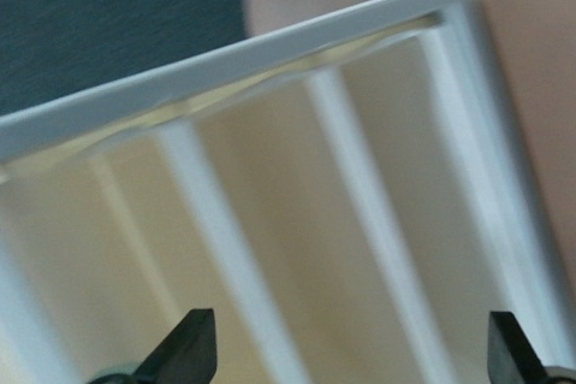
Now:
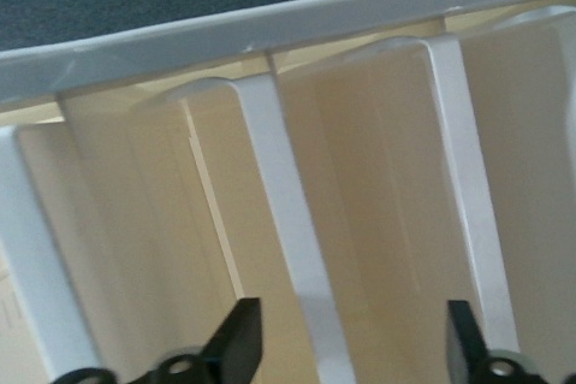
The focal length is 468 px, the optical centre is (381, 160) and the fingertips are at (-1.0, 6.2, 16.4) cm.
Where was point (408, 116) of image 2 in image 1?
[307, 133]
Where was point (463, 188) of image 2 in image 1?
[362, 182]
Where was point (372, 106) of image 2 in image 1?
[275, 130]
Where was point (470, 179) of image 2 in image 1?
[367, 174]
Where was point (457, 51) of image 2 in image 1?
[338, 75]
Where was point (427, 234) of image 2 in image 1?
[341, 227]
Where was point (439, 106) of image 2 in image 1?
[332, 120]
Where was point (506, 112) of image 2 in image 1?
[389, 117]
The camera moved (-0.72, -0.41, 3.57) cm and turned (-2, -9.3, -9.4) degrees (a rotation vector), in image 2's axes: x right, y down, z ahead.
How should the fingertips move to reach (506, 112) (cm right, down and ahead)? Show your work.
Match in image 1: (389, 117)
Lens distortion: small
Without the rotation = (389, 117) rotated by (2, 9.3, 9.4) degrees = (474, 108)
Parallax in x = 474 - 506 = -32 px
Pixels from centre = 474 - 381 = 93 px
Depth = (focal length · move right - pixels from centre · move ahead) / parallax = (468 · (-0.72) - 93 · 3.57) / (-32) = (-336.96 - 332.01) / (-32) = -668.97 / (-32) = 20.9 cm
Right of the camera = (x - centre x) · depth / focal length = (506 - 381) · 20.9 / 468 = 5.6 cm
Down from the camera = (y - centre y) · depth / focal length = (112 - 160) · 20.9 / 468 = -2.1 cm
From the fingertips = (right, down, depth) - fingertips = (5.6, -2.1, 20.9) - (-1.0, 6.2, 16.4) = (6.6, -8.3, 4.5) cm
If I closed now, would that point be between the fingertips? no
